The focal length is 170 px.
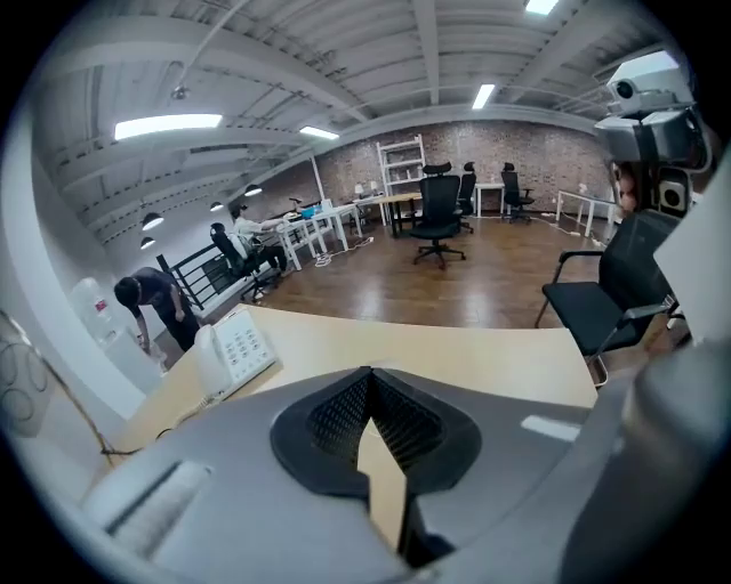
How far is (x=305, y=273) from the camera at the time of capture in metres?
2.703

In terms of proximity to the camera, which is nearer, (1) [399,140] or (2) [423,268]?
(2) [423,268]

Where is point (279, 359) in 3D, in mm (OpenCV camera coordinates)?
(-193, 157, 334)

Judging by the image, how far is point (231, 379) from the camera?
26.9cm

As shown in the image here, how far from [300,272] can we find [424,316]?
7.153 ft

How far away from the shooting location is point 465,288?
1604 mm

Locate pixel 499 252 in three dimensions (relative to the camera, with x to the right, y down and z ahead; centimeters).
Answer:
(183.1, -49.3, 204.0)

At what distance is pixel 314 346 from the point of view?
35.3 centimetres

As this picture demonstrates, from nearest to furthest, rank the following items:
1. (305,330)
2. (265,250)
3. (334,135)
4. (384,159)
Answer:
(305,330)
(265,250)
(334,135)
(384,159)

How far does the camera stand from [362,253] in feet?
9.507

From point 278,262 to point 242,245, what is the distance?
2.929ft

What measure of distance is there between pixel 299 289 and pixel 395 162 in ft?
12.612

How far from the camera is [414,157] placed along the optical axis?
3.537 m

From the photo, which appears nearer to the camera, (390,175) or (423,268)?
(423,268)

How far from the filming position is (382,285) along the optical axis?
195.8cm

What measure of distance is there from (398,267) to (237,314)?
201.7 centimetres

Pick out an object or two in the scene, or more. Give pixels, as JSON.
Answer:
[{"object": "black chair", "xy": [605, 302]}]

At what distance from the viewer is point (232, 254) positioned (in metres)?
1.949
